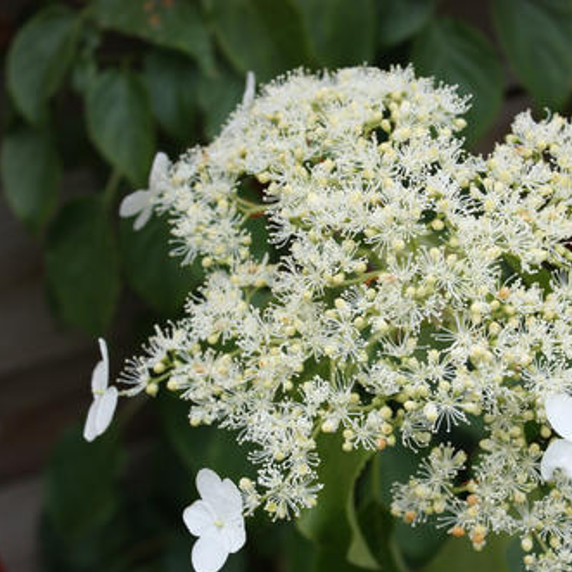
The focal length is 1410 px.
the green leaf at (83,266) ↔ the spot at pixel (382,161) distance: 9.1 inches
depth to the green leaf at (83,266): 24.5 inches
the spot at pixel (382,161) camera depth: 17.2 inches
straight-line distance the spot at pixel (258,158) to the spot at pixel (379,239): 2.1 inches
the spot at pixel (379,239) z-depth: 16.9 inches
